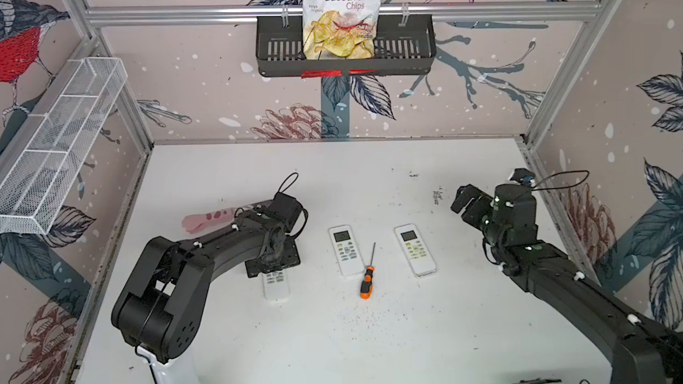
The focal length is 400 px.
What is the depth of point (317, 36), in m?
0.894
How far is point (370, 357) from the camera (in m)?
0.838
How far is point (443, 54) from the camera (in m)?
1.072
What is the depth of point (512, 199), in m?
0.662
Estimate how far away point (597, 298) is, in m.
0.519
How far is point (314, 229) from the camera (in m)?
1.015
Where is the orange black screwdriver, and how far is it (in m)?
(365, 286), 0.916 m
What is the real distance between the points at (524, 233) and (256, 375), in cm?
58.3
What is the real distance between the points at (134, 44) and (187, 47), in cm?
12.9
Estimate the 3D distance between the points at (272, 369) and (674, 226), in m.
0.830
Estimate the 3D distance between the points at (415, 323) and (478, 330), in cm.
13.7
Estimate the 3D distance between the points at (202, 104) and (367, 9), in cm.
55.9
